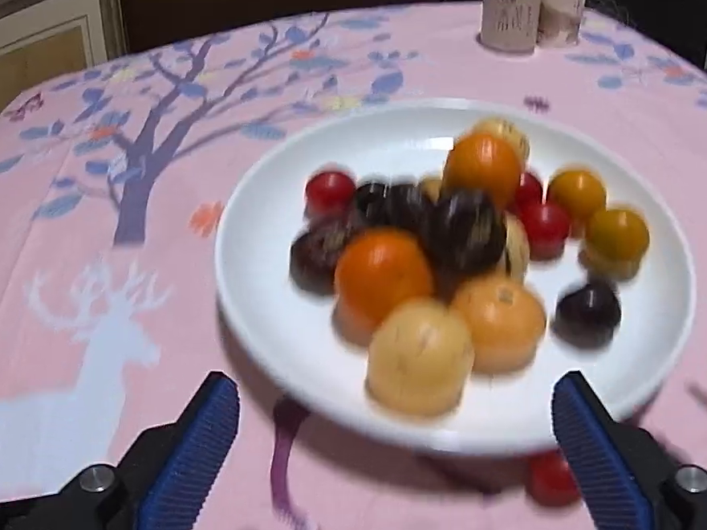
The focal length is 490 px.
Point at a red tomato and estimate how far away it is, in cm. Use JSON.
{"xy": [331, 189], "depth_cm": 27.5}
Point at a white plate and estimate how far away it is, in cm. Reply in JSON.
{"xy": [278, 324], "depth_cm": 22.9}
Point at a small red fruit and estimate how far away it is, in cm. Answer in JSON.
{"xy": [550, 483], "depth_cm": 17.1}
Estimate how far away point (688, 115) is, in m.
0.421
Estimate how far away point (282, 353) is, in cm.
20.8
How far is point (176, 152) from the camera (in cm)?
36.8
